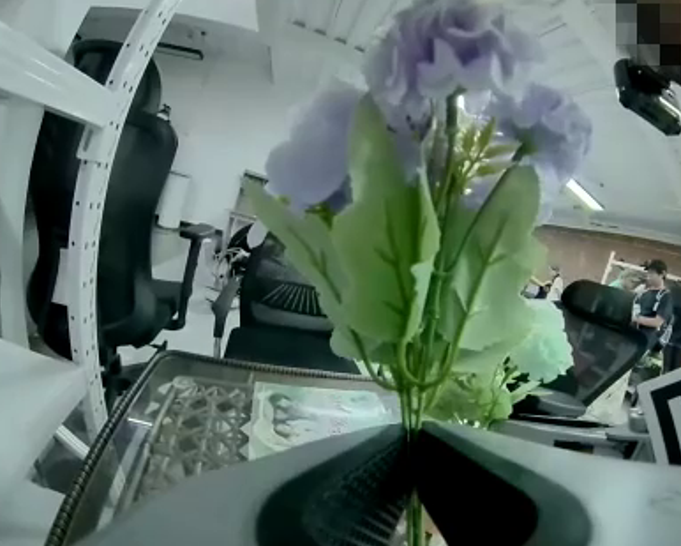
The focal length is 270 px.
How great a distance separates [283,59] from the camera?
3014mm

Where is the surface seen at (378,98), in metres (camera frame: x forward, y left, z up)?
(0.084, -0.011, 0.061)

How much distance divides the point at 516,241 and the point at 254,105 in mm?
4362

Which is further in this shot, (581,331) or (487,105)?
(581,331)

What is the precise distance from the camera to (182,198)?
348.6 centimetres

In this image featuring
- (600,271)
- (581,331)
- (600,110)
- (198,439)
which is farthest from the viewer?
(600,271)

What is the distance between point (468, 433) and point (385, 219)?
0.083m

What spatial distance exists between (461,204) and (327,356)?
3.324 ft

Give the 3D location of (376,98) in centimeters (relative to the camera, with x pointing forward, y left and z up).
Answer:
(8.5, -1.0, 6.1)

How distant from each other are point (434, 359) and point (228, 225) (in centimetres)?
410.7

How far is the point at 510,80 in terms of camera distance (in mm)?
73

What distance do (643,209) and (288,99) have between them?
18.489 ft

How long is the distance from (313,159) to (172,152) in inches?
28.89

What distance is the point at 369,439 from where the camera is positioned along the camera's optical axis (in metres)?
0.086

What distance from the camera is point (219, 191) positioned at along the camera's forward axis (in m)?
3.674

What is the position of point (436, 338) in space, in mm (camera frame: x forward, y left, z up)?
(90, -34, -24)

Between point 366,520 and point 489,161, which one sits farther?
point 489,161

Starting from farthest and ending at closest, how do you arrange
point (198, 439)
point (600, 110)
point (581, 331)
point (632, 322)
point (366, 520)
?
point (600, 110)
point (581, 331)
point (632, 322)
point (198, 439)
point (366, 520)

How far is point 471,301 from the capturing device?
8.8cm

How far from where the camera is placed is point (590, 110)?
1.685m

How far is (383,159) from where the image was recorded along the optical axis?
0.084m

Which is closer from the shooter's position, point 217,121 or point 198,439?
point 198,439

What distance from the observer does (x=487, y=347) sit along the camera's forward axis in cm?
9.1
